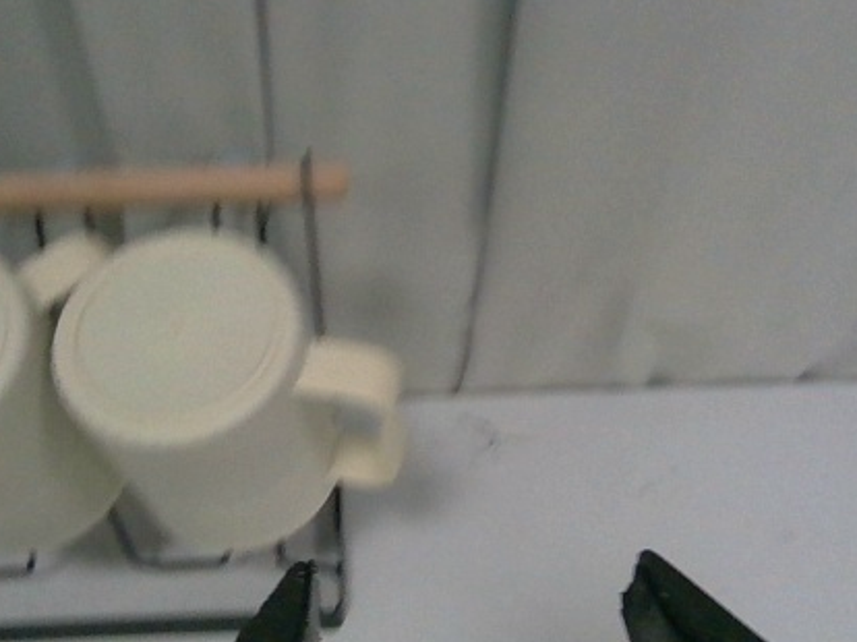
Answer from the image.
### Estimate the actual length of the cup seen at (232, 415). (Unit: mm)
Best guess, 111 mm.

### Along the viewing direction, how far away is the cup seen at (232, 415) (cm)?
Roughly 24.2 cm from the viewpoint.

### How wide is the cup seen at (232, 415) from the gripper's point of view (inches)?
I'd put it at 2.9 in.

